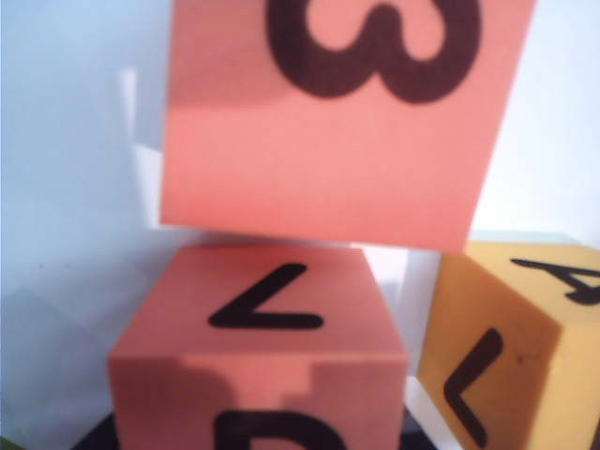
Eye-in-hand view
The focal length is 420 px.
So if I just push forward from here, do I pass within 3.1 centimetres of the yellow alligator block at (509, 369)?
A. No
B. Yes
A.
